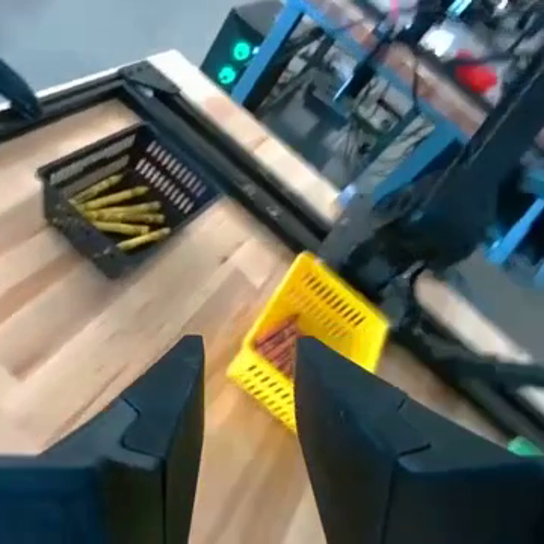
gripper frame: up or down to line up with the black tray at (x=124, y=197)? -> down
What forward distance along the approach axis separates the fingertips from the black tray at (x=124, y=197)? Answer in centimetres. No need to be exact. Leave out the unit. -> 38
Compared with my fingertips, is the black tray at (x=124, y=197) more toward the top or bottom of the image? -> top
